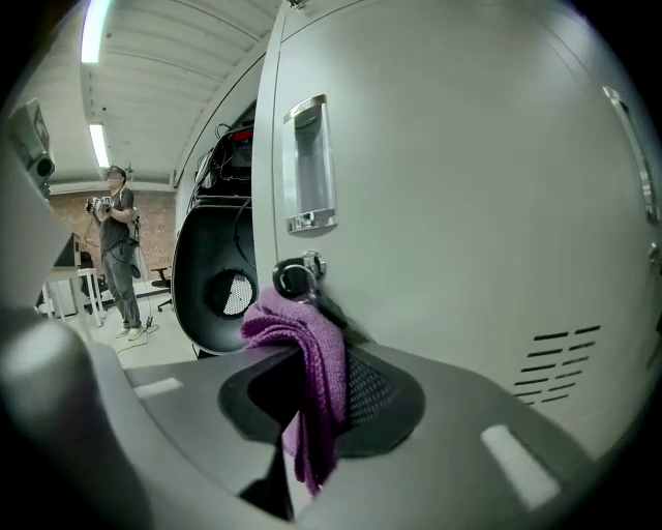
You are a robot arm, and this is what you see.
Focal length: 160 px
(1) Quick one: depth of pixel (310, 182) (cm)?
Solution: 10.5
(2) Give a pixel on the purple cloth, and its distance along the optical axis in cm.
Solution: (310, 382), 8.1 centimetres
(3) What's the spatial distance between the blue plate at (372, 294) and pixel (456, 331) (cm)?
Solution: no blue plate in view
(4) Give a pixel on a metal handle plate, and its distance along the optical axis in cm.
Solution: (308, 166), 10.4 centimetres
